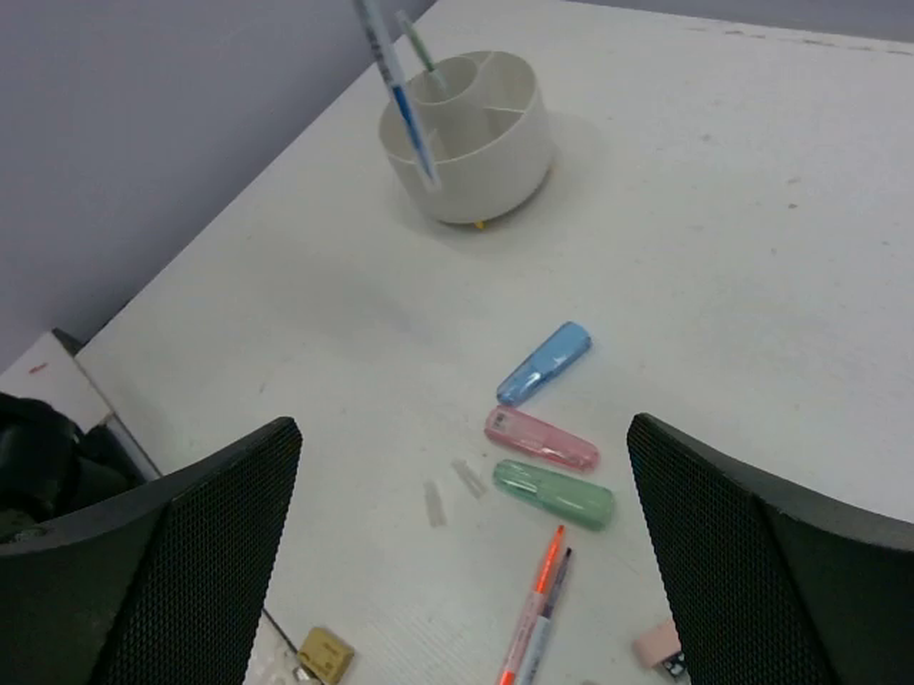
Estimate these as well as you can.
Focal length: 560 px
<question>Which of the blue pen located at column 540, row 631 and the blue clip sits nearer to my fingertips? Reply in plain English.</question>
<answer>The blue pen is nearer.</answer>
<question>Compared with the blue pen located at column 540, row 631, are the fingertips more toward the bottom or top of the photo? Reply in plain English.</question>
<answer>The fingertips are nearer the top of the photo than the blue pen located at column 540, row 631.</answer>
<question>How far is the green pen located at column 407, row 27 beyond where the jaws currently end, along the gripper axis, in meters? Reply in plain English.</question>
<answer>Roughly 0.426 m.</answer>
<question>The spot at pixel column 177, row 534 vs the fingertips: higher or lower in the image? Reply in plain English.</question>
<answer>The spot at pixel column 177, row 534 is lower in the image.</answer>
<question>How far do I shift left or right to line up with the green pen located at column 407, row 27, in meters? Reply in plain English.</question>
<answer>0.050 m to the left to line up with the green pen located at column 407, row 27.</answer>
